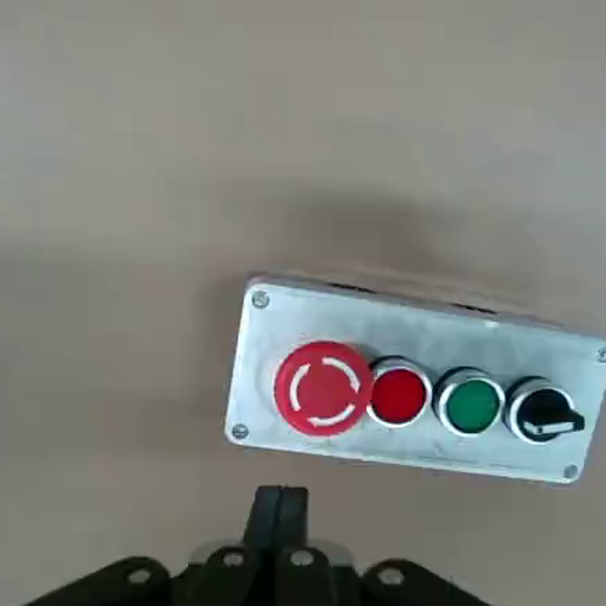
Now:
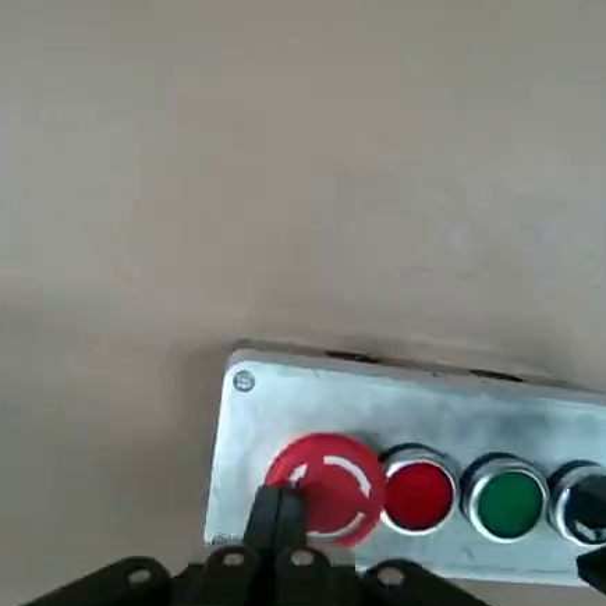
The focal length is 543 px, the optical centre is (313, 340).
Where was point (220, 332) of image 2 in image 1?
[240, 263]
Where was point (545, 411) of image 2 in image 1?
[507, 336]
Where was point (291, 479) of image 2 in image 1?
[297, 375]
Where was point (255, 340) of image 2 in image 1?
[270, 272]
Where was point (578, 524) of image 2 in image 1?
[527, 423]
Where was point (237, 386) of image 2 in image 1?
[255, 303]
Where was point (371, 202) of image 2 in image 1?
[374, 153]
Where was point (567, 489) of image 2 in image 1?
[521, 397]
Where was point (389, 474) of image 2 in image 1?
[375, 377]
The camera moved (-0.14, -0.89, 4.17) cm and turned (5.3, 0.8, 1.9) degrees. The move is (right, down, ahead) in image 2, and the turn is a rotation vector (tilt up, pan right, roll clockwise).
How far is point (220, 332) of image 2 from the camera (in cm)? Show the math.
Same point in image 1: (240, 263)
Lens distortion: small
With the camera's turn undone = (240, 263) rotated by (-5.3, -0.8, -1.9) degrees = (231, 316)
Parallax in y = 316 - 332 = -16 px
Pixels from centre = 316 - 340 = -24 px
Depth = (focal length × move down - pixels from centre × move ahead) / parallax = (543 × (-0.89) - (-24) × 4.17) / (-16) = (-483.27 - (-100.08)) / (-16) = -383.19 / (-16) = 23.9 cm
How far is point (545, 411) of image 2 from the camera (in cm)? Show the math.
Same point in image 1: (507, 336)
Lens distortion: small
With the camera's turn undone = (507, 336) rotated by (-5.3, -0.8, -1.9) degrees = (500, 380)
Parallax in x = 500 - 545 = -45 px
Pixels from centre = 500 - 313 = 187 px
Depth = (focal length × move right - pixels from centre × move ahead) / parallax = (543 × (-0.14) - 187 × 4.17) / (-45) = (-76.02 - 779.79) / (-45) = -855.81 / (-45) = 19.0 cm
